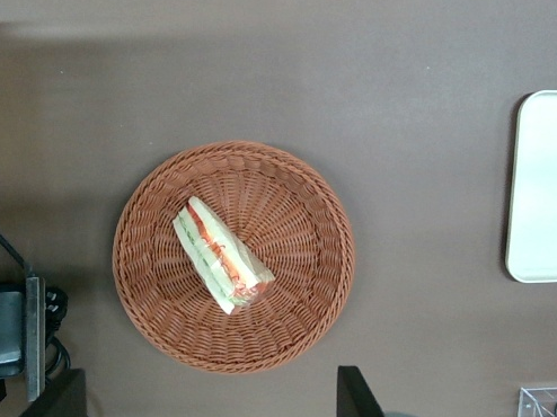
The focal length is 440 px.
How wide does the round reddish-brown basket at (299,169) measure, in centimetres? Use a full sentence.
The real-world width of the round reddish-brown basket at (299,169) is close to 29.2 cm.

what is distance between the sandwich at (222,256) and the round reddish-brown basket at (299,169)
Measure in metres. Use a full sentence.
The 3D distance between the sandwich at (222,256) and the round reddish-brown basket at (299,169) comes to 0.135 m.

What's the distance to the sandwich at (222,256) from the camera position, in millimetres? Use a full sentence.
The sandwich at (222,256) is at a depth of 486 mm.

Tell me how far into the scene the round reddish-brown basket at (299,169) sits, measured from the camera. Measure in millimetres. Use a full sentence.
The round reddish-brown basket at (299,169) lies at roughly 518 mm from the camera.

